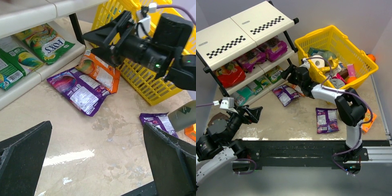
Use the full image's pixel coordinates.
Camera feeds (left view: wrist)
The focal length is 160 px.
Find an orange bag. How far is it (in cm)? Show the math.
Pixel: (99, 71)
Edge pixels: (81, 58), (118, 84)
Size in the image = √((118 - 81)² + (84 - 58)²) = 45 px
True size ≈ 15.8 cm
Depth = focal length · true size / size in the image = 160 · 15.8 / 45 = 56.2 cm
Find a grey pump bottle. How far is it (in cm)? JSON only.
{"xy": [193, 112], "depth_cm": 53.8}
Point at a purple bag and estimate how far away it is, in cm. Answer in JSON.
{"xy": [80, 92], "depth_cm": 45.7}
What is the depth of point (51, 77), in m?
0.457
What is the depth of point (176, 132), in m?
0.613
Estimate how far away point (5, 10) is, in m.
0.221
